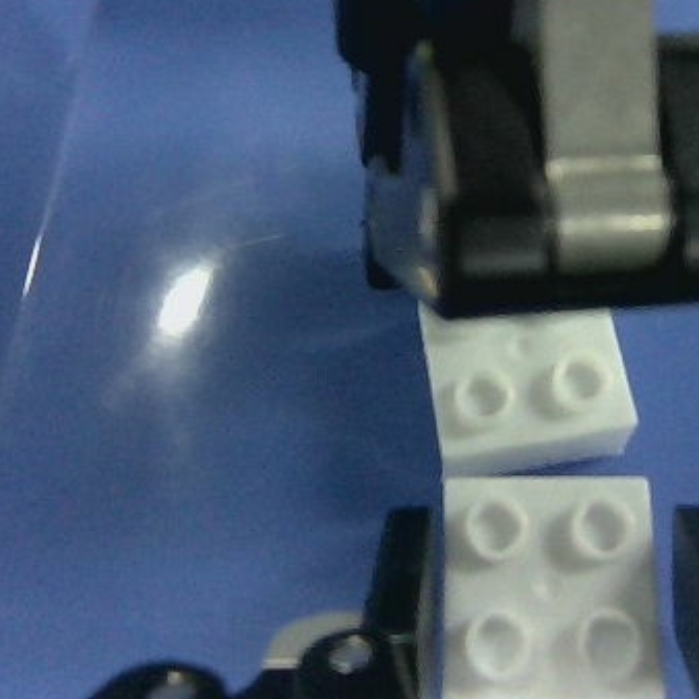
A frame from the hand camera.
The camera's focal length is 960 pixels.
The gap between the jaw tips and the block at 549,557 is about 0.8 in.
